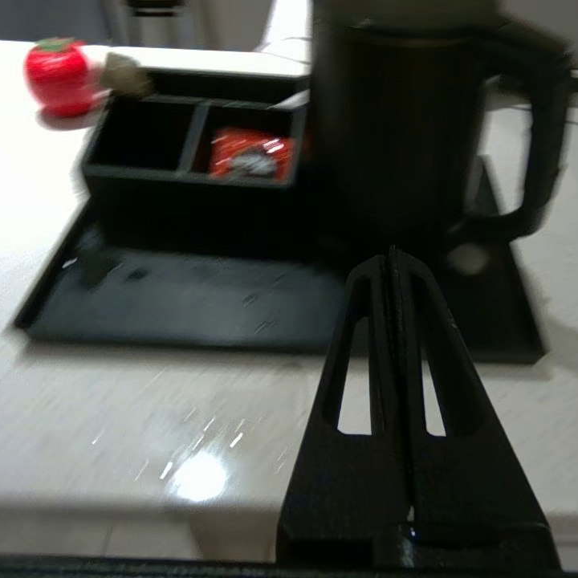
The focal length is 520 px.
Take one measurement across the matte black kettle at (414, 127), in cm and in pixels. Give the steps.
Real span ≈ 15.3 cm
Opposite edges: (311, 127), (564, 127)
Span in pixels = 564 - 311 = 253 px
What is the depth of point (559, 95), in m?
0.266
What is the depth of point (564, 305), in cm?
39.1
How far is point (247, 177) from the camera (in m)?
0.380
